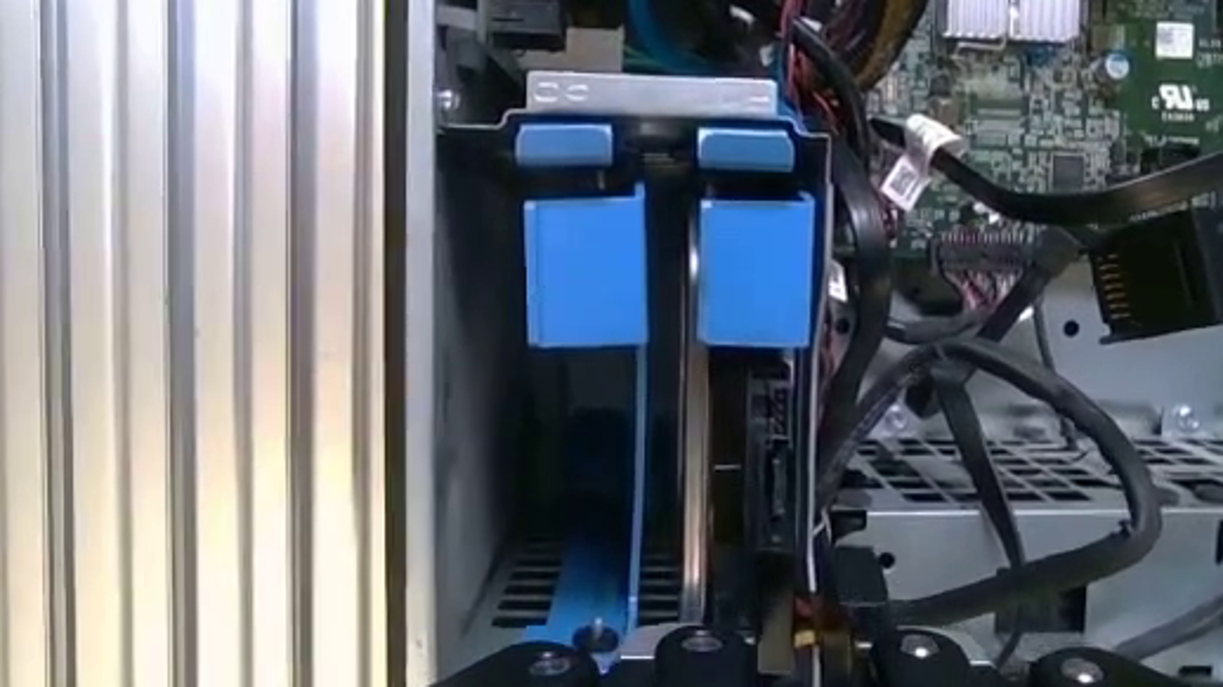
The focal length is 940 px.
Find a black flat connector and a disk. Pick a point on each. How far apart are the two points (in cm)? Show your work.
Black flat connector: at (1160, 275), depth ≈ 10.9 cm
Disk: at (754, 265), depth ≈ 16.5 cm
Gap across the image ≈ 4.5 cm
Depth gap = 16.5 - 10.9 = 5.6 cm
Total distance = √(gap across the image² + depth gap²) = √(4.5² + 5.6²) = 7.2 cm
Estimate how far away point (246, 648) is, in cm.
31.3
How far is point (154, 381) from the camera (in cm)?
30.5
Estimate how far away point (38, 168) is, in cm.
29.8
